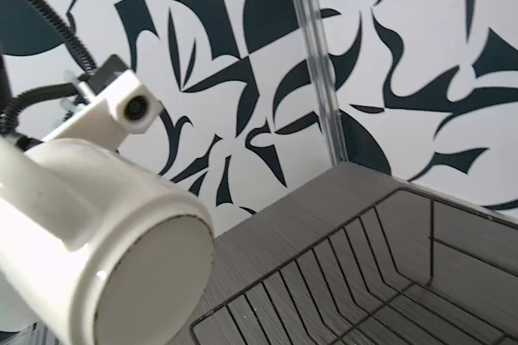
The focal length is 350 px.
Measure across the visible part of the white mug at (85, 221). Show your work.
Actual size ~ 9.9 cm
Endpoints: (25, 153), (180, 327)
Apparent size = sqrt((180 - 25)**2 + (327 - 153)**2) = 233 px
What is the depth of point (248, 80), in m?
0.760
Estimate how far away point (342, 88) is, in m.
0.773
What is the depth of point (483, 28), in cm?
46.5
